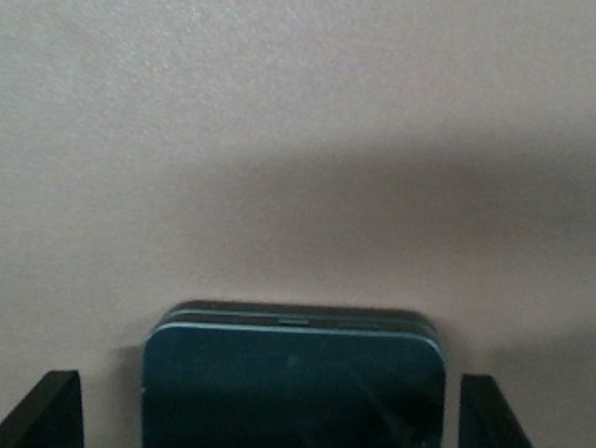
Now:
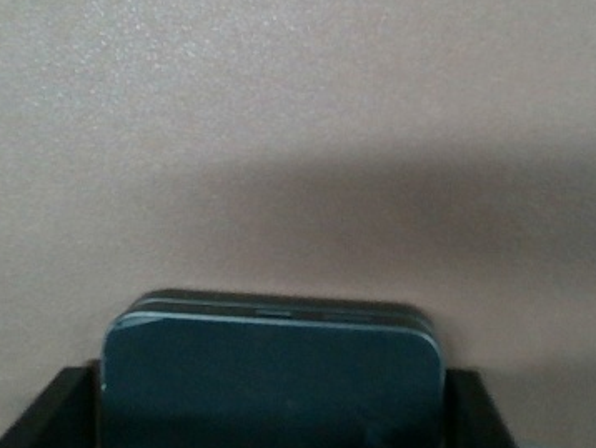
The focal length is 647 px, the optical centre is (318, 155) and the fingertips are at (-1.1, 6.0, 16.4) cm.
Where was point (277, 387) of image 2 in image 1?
[296, 381]
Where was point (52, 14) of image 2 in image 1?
[87, 54]
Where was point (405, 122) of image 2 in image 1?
[407, 118]
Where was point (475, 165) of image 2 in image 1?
[474, 163]
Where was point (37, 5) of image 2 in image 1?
[74, 47]
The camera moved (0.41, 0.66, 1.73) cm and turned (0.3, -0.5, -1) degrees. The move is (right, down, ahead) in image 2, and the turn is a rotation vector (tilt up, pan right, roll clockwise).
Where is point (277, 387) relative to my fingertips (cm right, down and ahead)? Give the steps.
In image 1: (296, 381)
Lens distortion: small
Without the rotation = (296, 381) rotated by (-0.3, 0.5, 1) degrees = (298, 384)
Shift in x = 298 - 277 = 21 px
Pixels from centre = 298 - 318 = -20 px
Depth = (focal length * move right - pixels from centre * move ahead) / shift = (647 * 0.41 - (-20) * 1.73) / 21 = (265.27 - (-34.6)) / 21 = 299.87 / 21 = 14.3 cm
Right of the camera = (x - centre x) * depth / focal length = (277 - 318) * 14.3 / 647 = -0.9 cm
Down from the camera = (y - centre y) * depth / focal length = (387 - 155) * 14.3 / 647 = 5.1 cm
From the fingertips = (right, down, depth) - fingertips = (-0.9, 5.1, 14.3) - (-1.1, 6.0, 16.4) = (0.2, -0.9, -2.1) cm
Between the fingers? maybe
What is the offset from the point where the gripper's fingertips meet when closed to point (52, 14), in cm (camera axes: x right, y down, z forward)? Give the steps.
In image 1: (87, 54)
Lens distortion: small
Without the rotation = (87, 54) rotated by (-0.3, 0.5, 1) degrees = (95, 54)
Shift in x = 95 - 52 = 43 px
Pixels from centre = 95 - 318 = -223 px
Depth = (focal length * move right - pixels from centre * move ahead) / shift = (647 * 0.41 - (-223) * 1.73) / 43 = (265.27 - (-385.79)) / 43 = 651.06 / 43 = 15.1 cm
Right of the camera = (x - centre x) * depth / focal length = (52 - 318) * 15.1 / 647 = -6.2 cm
Down from the camera = (y - centre y) * depth / focal length = (14 - 155) * 15.1 / 647 = -3.3 cm
From the fingertips = (right, down, depth) - fingertips = (-6.2, -3.3, 15.1) - (-1.1, 6.0, 16.4) = (-5.1, -9.3, -1.3) cm
Between the fingers? no
